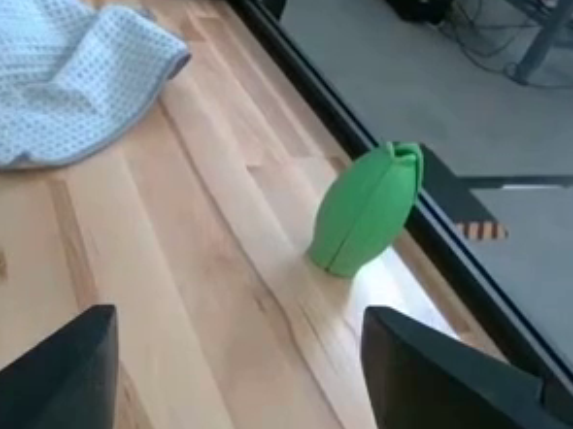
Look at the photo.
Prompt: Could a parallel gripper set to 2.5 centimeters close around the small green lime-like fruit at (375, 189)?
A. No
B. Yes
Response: A

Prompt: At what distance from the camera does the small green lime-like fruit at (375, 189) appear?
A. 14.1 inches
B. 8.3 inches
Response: A

